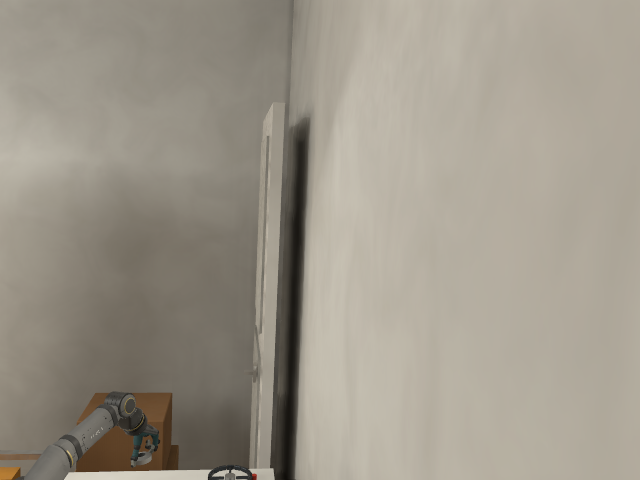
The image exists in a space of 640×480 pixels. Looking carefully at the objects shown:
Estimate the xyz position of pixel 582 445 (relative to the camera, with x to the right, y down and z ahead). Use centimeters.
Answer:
(23.3, 18.2, 53.4)

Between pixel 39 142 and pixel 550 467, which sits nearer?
pixel 550 467

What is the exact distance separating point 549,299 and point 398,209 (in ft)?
1.916

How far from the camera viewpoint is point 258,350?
297.7 cm

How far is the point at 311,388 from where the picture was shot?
2322 millimetres

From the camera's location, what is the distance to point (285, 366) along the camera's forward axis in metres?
3.454

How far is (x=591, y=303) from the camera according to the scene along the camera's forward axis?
528mm

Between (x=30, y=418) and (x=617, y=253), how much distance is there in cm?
402.5

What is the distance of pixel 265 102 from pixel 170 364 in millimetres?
1767

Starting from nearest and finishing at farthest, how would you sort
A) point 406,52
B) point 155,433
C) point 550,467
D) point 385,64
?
1. point 550,467
2. point 406,52
3. point 385,64
4. point 155,433

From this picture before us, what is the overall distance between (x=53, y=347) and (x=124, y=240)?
2.624 feet

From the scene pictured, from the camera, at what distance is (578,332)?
0.546 m

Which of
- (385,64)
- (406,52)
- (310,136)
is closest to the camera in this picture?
(406,52)

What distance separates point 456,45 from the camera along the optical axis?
0.881 meters

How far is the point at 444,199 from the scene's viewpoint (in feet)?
2.984

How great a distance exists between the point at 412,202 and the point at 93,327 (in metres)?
3.180

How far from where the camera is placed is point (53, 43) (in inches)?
139.95

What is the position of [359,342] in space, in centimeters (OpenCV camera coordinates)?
(9.7, 25.1, 148.0)

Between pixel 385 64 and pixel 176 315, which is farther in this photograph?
pixel 176 315

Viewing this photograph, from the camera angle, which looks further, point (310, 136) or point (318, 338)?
point (310, 136)

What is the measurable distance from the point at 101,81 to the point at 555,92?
3.480 meters

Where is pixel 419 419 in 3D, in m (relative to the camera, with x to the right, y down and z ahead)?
(0.164, 0.296, 0.994)

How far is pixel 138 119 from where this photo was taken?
3.666 meters
